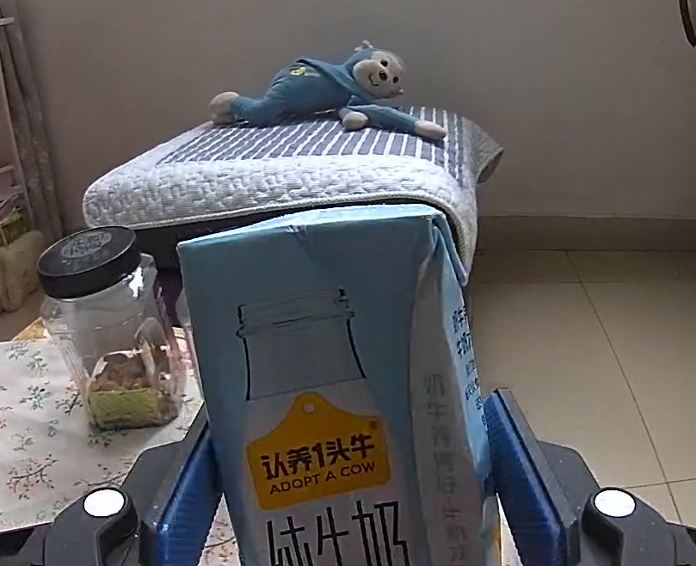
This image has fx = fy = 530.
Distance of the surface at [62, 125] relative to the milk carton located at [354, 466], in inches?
Best guess: 59.8 in.
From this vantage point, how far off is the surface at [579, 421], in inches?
About 30.0 in.
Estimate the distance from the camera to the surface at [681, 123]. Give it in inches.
Close to 42.3 in.
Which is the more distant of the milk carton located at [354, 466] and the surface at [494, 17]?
The surface at [494, 17] is the farther one.
